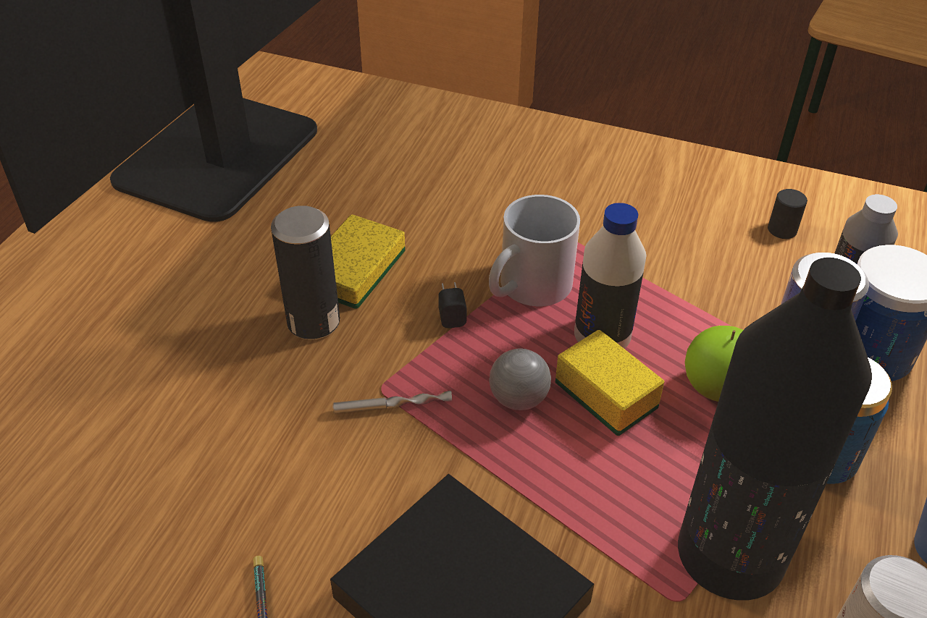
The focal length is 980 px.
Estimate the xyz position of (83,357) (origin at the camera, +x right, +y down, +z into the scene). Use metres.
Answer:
(-0.370, 0.048, 0.959)

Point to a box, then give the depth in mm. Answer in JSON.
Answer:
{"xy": [458, 566], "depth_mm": 766}

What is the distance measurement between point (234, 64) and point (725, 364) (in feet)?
2.096

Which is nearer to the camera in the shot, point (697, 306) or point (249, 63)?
point (697, 306)

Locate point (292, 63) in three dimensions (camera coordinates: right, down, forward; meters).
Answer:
(-0.234, -0.338, 1.350)

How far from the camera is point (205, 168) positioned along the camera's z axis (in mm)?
1162

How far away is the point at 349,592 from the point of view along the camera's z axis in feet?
2.458

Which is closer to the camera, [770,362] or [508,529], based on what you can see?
[770,362]

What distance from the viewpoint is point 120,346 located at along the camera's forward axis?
3.184 ft

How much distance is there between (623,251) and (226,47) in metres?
0.516

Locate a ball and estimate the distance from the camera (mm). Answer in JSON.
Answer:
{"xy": [520, 379], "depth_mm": 876}

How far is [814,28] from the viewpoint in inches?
95.28

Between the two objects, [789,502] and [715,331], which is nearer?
[789,502]

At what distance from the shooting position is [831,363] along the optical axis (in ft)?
1.987

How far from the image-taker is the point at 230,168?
1162mm

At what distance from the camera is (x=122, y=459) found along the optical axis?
2.863ft

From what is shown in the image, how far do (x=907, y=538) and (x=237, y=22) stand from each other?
0.883 metres

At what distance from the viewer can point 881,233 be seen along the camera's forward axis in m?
0.974

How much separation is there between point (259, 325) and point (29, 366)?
22.1cm
